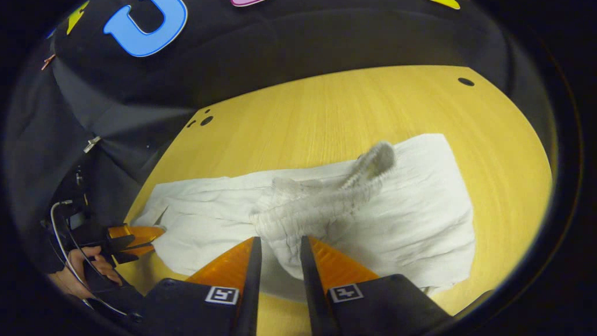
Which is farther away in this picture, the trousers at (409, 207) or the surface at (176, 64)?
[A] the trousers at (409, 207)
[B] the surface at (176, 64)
B
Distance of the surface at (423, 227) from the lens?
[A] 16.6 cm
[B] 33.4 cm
A
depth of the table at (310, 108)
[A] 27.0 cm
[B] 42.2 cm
B
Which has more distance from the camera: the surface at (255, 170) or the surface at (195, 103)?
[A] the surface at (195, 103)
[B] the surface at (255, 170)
A
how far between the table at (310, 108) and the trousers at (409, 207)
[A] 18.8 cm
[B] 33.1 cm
B
